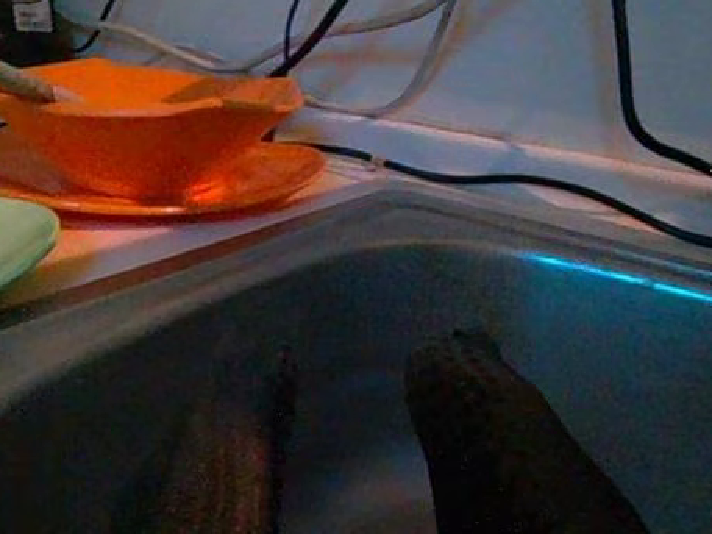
Seen from the camera, the orange plate located at (256, 180) lies at a depth of 38 centimeters.
Seen from the camera, pixel (352, 306) lies at a depth of 35 centimeters.
Seen from the camera, pixel (678, 398) lies at a depth of 35 centimeters.
Seen from the camera, pixel (648, 234) lies at a depth of 41 centimeters.
Seen from the camera, pixel (180, 252) lies at a depth of 31 centimeters.
Seen from the camera, pixel (180, 135) lies at a depth of 32 centimeters.
The range from the camera to pixel (375, 255) is 36 centimeters.
Seen from the camera, pixel (590, 344) lies at a depth of 36 centimeters.
